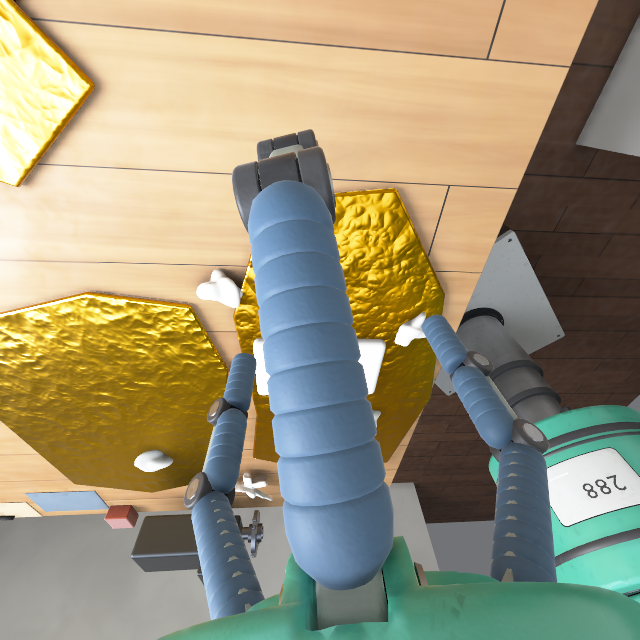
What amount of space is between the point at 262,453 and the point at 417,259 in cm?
56.1

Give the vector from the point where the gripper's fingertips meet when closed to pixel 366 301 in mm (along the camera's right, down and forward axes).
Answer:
(68, -15, 291)

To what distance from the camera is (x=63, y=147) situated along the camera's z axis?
13.02 inches

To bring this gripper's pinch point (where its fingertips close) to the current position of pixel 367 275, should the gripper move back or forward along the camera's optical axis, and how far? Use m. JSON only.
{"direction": "forward", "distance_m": 0.263}

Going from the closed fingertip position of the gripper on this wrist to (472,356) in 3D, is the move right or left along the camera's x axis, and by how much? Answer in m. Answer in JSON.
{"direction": "right", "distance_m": 0.076}

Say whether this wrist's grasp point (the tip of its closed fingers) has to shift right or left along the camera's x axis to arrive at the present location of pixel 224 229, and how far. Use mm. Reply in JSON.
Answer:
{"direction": "left", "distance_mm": 129}

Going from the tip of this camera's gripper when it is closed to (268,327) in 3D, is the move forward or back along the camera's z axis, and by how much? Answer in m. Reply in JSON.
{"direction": "back", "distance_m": 0.128}

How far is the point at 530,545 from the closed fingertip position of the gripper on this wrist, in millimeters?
131

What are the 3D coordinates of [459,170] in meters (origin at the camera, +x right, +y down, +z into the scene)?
(0.170, -0.183, 0.370)

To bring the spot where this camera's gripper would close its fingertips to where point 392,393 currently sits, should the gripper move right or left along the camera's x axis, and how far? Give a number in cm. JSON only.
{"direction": "right", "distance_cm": 14.1}

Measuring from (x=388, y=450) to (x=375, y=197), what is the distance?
0.602 m

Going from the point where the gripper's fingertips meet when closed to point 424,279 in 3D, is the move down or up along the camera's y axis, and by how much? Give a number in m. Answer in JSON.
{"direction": "up", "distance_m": 0.047}

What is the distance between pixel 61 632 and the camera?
66.38 inches

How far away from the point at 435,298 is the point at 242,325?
1.003 ft

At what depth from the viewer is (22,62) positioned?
280 mm

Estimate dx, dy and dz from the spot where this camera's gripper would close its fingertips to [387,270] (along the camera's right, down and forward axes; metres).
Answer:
(0.093, -0.058, 0.260)

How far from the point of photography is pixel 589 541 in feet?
1.619

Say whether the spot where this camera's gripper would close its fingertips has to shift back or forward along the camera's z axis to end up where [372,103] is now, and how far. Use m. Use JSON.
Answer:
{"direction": "forward", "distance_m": 0.148}

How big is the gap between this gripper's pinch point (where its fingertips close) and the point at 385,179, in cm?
26.3

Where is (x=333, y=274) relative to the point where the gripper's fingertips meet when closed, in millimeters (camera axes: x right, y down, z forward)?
(-2, 6, -127)
